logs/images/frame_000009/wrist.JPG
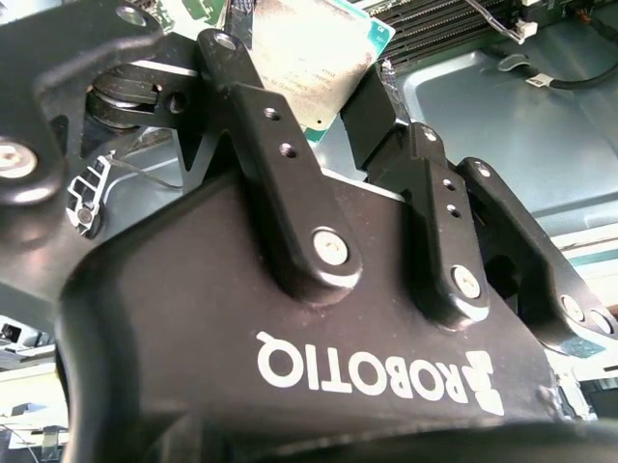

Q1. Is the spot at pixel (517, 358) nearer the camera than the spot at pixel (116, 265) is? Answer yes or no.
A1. no

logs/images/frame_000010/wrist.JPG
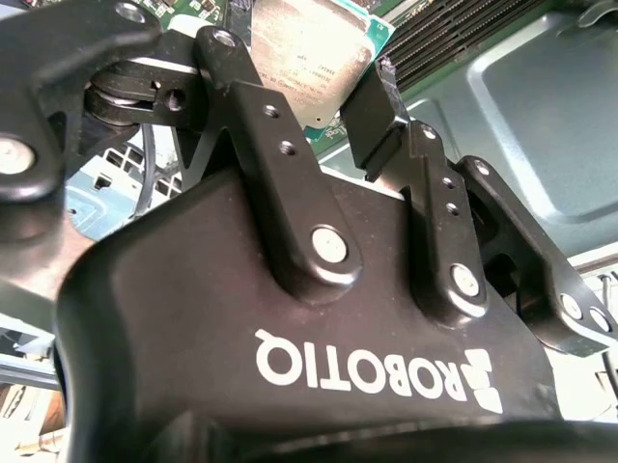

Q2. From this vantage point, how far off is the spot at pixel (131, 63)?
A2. approx. 0.101 meters

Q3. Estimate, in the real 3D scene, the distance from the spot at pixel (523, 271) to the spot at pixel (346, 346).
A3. approx. 0.075 meters

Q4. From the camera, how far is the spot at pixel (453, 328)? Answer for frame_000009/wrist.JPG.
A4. approx. 0.085 meters

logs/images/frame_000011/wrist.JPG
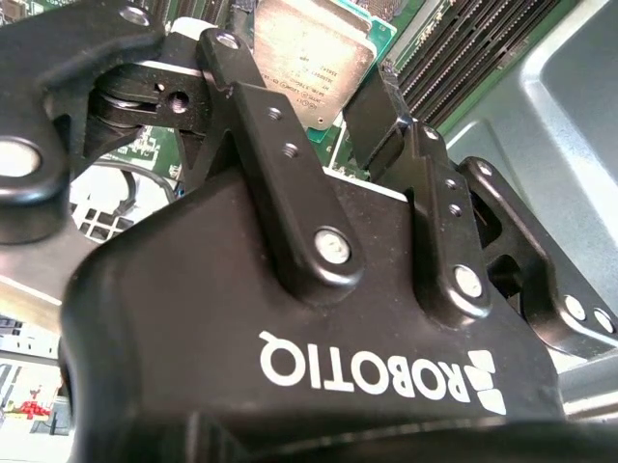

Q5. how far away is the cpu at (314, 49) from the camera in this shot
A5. approx. 0.141 meters

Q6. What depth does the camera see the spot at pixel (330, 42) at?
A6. approx. 0.139 meters

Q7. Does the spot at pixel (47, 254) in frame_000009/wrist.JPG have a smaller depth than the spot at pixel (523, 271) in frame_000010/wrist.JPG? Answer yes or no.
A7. yes

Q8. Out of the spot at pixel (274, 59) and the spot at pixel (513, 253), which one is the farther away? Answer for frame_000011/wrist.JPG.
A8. the spot at pixel (274, 59)

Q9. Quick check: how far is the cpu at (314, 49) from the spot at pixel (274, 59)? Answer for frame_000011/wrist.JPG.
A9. approx. 0.015 meters

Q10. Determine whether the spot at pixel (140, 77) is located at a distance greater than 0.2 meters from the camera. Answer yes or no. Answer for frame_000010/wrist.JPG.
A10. no

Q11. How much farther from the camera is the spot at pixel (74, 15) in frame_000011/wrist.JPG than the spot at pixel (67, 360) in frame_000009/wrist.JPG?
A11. 0.029 meters

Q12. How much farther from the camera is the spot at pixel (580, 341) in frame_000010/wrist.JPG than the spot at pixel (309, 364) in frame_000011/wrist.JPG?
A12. 0.038 meters

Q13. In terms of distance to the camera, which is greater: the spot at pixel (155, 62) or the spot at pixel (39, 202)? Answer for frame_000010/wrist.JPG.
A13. the spot at pixel (155, 62)

